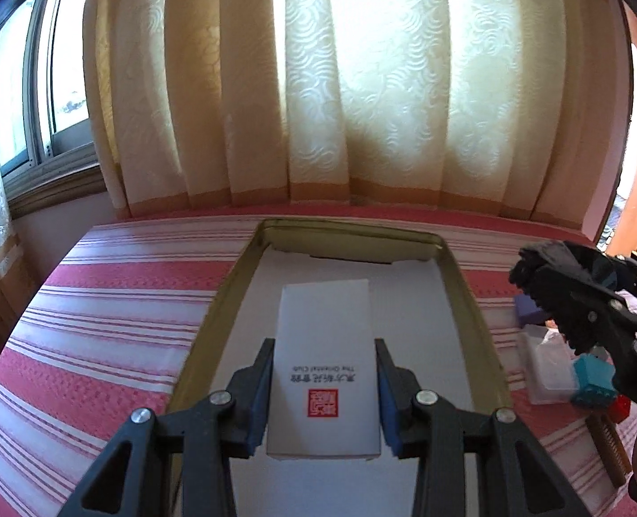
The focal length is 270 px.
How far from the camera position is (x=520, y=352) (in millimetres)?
196

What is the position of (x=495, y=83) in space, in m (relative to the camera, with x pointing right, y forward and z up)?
(0.274, 0.293, 0.284)

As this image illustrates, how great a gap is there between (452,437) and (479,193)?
1.591 feet

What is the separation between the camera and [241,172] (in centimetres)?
37.7

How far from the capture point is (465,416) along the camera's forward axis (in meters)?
0.061

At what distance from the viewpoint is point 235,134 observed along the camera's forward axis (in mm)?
337

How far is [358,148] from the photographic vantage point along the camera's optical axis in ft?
1.297

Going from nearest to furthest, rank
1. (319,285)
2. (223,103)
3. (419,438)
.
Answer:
(419,438)
(319,285)
(223,103)

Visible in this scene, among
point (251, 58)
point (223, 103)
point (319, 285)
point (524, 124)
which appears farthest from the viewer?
point (524, 124)

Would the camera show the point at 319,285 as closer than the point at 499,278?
Yes

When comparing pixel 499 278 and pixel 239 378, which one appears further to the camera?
pixel 499 278

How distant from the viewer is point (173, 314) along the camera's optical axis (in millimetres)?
229

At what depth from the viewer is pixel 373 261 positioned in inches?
11.73

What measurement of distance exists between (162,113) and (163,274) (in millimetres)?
228

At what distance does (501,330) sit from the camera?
223mm

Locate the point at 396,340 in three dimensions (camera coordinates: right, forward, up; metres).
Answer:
(0.064, 0.210, -0.067)

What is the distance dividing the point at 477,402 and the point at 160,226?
0.445 metres

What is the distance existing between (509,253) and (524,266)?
0.304 m

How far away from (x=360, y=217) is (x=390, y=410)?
352 mm

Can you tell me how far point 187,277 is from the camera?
0.898 ft

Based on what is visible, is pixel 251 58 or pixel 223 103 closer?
pixel 251 58

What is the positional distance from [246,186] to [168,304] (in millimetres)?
222

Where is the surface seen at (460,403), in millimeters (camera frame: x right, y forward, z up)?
(104, 158, -104)
